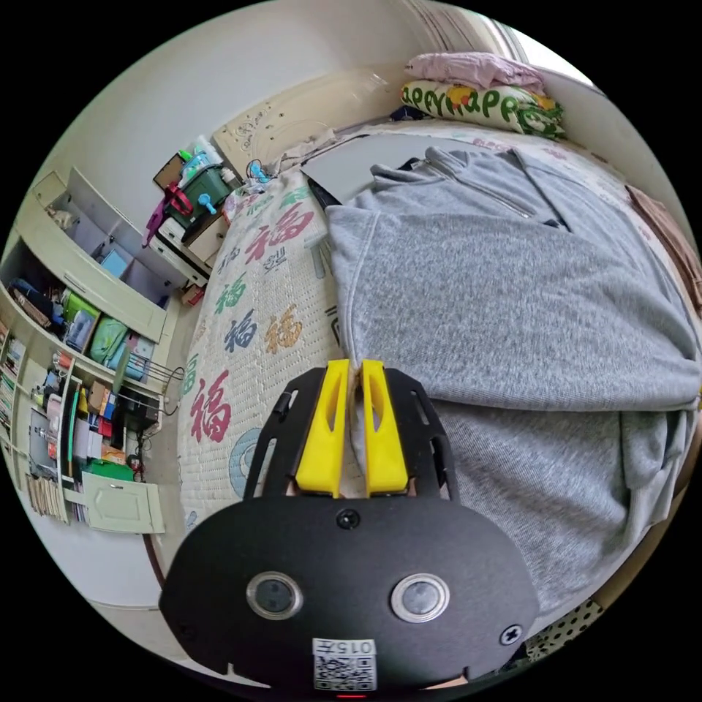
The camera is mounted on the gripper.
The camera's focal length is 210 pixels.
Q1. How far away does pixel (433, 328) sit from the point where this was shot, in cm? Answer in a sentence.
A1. The z-distance from the camera to pixel (433, 328) is 18.8 centimeters.

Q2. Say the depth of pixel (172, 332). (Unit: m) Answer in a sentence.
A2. The distance from the camera to pixel (172, 332) is 1.710 meters.

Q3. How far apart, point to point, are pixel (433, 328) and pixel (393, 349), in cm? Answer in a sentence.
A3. The vector from pixel (433, 328) to pixel (393, 349) has a length of 4.5 centimeters.

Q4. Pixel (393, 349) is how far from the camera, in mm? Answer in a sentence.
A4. Pixel (393, 349) has a depth from the camera of 199 millimeters.

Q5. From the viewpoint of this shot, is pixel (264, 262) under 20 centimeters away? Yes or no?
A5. No

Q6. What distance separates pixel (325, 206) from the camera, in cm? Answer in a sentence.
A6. Along the camera's viewing axis, pixel (325, 206) is 41.1 centimeters out.

